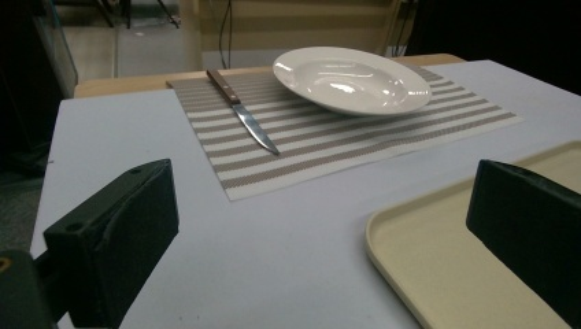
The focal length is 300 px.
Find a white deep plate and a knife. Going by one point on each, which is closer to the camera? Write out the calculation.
White deep plate: pixel (352, 77), depth ≈ 45.1 cm
Knife: pixel (243, 111), depth ≈ 35.5 cm
Comparison: 35.5 < 45.1
Closer to the camera: knife
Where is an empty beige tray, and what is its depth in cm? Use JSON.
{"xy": [454, 274], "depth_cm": 21.2}
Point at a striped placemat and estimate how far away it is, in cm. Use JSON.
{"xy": [329, 141], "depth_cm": 33.2}
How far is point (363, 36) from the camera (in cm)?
178.0
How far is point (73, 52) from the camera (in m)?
2.114
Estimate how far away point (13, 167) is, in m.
1.128
